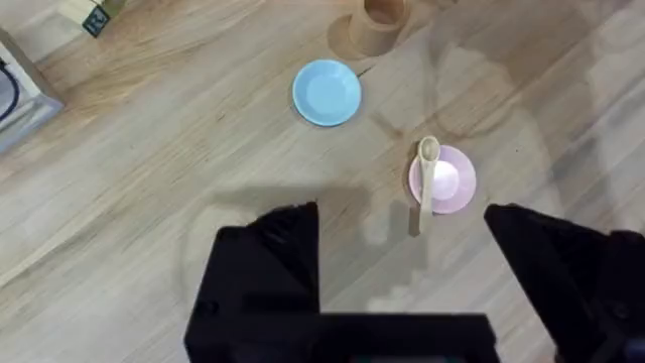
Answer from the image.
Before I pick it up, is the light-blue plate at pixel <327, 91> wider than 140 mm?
Nope
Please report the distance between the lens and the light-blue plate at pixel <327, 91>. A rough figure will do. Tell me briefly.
Looks like 430 mm.
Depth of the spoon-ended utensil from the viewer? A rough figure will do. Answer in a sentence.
That's 421 mm.
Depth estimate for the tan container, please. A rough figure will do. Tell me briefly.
Approximately 387 mm.
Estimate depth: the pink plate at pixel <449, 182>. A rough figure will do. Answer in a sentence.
It's about 428 mm away.
